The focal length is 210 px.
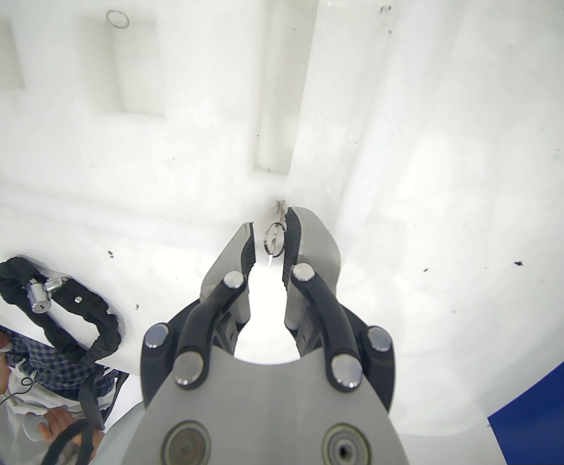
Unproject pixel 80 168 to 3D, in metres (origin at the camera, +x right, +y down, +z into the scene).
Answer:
(-0.164, -0.047, 0.170)

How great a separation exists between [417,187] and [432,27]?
3.47 inches

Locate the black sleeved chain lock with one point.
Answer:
(66, 308)

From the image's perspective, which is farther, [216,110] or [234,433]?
[216,110]

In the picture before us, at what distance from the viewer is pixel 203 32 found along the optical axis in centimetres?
10.7

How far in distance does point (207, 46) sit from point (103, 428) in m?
0.962

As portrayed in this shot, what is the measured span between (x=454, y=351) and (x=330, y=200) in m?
0.228

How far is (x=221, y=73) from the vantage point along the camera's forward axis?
117 mm

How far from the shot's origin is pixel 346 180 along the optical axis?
5.52 inches

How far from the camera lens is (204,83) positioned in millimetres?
121

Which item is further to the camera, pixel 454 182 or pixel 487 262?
pixel 487 262

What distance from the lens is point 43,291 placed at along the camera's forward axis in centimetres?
23.3

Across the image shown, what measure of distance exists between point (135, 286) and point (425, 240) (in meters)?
0.293

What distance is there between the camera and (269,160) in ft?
0.472

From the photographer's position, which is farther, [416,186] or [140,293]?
[140,293]

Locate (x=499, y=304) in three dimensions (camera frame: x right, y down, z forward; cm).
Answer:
(20.7, 7.3, 17.5)

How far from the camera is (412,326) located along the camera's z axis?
20.3 cm

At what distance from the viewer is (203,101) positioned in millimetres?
127

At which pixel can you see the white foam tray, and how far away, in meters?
(131, 175), 0.165 meters
